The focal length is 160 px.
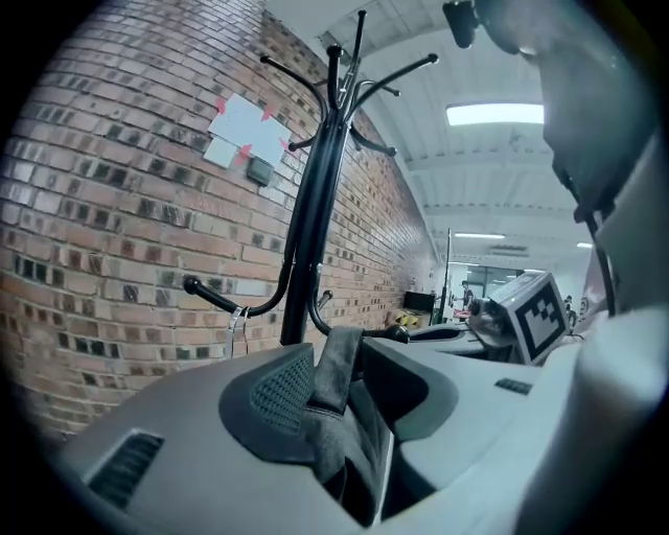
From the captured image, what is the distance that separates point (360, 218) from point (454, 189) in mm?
2623

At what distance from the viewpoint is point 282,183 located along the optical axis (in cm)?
58.2

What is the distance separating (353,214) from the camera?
989 millimetres

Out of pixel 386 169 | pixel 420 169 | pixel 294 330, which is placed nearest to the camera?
pixel 294 330

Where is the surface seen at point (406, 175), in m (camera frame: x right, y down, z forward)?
(0.949, -1.252, 1.860)

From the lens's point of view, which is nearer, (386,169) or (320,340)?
(320,340)

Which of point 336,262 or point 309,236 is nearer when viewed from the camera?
point 309,236

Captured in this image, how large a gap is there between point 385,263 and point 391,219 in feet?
1.507

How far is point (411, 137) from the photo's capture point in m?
1.576

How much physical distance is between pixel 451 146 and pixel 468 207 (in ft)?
5.492

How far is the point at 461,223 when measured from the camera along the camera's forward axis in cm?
283.8

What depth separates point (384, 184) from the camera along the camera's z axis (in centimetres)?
132.1

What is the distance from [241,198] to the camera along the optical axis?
46.8 cm

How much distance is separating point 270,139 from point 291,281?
639mm

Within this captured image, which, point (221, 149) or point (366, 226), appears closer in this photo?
point (221, 149)

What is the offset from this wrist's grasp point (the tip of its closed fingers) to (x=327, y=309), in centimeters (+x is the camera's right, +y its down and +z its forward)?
(-5.6, 19.1, 76.8)

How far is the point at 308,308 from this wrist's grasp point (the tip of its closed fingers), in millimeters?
89

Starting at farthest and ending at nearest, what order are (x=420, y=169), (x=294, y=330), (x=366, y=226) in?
(x=420, y=169) > (x=366, y=226) > (x=294, y=330)

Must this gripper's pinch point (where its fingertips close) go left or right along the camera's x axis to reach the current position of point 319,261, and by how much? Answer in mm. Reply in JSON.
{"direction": "left", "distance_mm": 29}

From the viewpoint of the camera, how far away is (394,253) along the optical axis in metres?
1.654

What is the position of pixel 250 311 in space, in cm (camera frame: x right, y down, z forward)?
(-10.0, 5.3, 16.8)

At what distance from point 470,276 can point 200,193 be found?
4196 mm

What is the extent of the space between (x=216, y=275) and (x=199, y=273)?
0.056 meters

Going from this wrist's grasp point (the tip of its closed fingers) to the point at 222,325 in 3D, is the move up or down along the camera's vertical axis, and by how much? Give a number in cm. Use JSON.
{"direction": "down", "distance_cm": 14.7}

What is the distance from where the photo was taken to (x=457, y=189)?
2.298 meters

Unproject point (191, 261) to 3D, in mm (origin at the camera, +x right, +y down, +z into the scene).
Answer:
(-428, -16, 372)

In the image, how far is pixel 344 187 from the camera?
0.886 meters
